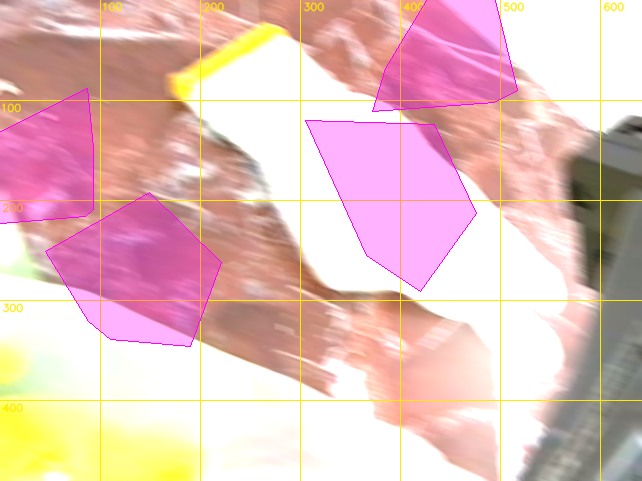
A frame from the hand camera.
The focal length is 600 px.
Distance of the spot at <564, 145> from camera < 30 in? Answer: Yes.
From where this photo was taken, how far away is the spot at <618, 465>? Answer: 3.6 in.
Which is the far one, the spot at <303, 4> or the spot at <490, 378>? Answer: The spot at <303, 4>.
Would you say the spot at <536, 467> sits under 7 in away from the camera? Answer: Yes.
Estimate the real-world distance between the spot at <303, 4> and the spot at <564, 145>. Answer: 7.4 in.
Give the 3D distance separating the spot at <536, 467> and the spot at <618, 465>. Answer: 0.6 in.
